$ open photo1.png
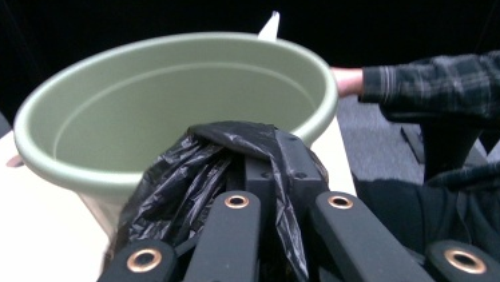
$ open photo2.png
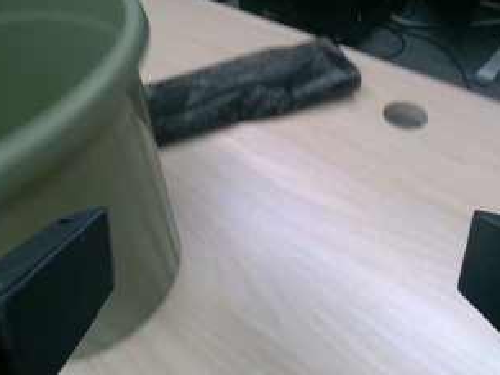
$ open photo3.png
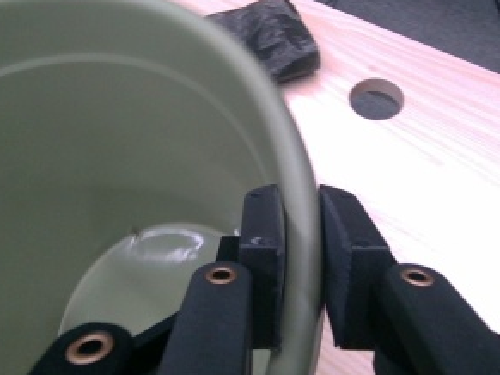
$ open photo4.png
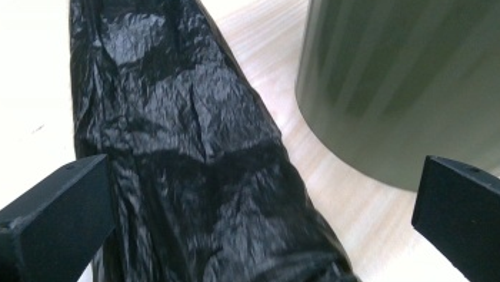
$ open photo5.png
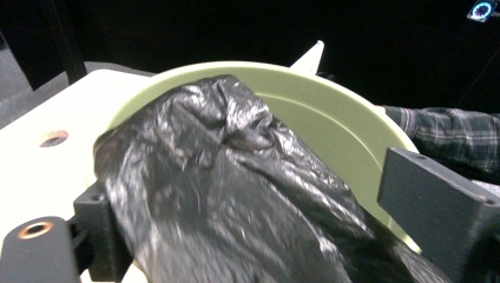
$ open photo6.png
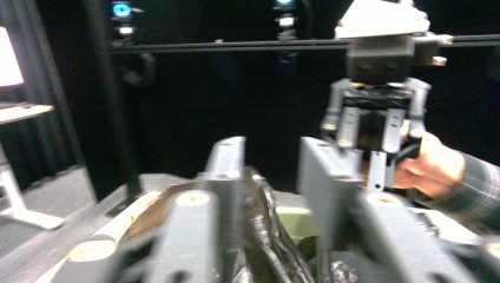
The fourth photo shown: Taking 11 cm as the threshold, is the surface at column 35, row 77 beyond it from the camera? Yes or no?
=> Yes.
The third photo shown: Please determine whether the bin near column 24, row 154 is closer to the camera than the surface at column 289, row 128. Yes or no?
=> No.
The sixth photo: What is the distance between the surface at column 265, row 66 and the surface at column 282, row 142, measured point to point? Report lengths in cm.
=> 41.5 cm.
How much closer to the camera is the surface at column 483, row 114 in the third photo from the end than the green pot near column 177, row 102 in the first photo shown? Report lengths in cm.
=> 18.1 cm.
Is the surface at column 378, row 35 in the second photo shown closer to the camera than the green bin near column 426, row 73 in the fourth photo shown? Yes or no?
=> No.
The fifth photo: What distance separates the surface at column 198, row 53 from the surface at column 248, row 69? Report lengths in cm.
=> 129.7 cm.
